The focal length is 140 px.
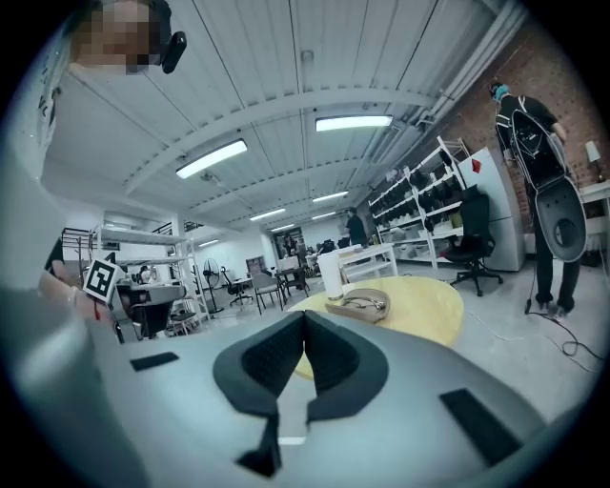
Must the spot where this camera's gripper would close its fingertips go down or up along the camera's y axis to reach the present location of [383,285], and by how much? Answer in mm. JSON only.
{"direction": "down", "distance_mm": 131}

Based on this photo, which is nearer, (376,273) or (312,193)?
(376,273)

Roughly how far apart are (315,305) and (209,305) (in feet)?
14.185

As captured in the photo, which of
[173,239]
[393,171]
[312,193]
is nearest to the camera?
[173,239]

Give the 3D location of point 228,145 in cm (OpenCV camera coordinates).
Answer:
(-99.6, -126.5, 153.7)

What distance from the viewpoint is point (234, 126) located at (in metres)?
1.425

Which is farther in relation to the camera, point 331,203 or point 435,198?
point 331,203

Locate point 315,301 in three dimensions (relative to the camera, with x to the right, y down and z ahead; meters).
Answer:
(0.050, 0.263, 0.605)

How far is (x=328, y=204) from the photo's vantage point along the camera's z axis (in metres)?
5.042

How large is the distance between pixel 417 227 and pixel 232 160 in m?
3.796

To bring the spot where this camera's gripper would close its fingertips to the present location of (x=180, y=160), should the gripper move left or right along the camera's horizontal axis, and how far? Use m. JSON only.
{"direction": "left", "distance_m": 2.038}

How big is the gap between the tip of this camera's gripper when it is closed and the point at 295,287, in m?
4.121

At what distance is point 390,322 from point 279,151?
295.6 cm

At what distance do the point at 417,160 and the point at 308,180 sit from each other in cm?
277.4

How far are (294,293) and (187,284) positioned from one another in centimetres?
261.6

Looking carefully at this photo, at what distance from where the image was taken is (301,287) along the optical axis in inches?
150.49

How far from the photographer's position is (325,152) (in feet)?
9.182

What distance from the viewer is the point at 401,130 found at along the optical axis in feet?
6.270

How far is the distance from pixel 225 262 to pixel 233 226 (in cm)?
139.0

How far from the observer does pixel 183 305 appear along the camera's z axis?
8.526 ft

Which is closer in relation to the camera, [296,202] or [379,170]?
[379,170]

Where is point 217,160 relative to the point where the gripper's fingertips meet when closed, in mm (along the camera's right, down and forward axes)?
(-1236, -1224, 1607)

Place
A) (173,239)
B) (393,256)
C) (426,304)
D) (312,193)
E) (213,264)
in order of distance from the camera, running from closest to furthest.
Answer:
1. (426,304)
2. (393,256)
3. (173,239)
4. (213,264)
5. (312,193)

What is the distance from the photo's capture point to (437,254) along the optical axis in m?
2.130

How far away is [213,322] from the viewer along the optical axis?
8.207 ft

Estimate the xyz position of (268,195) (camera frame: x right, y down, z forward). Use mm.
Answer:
(-1084, -1386, 4110)

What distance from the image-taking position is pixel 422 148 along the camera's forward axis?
7.075 ft
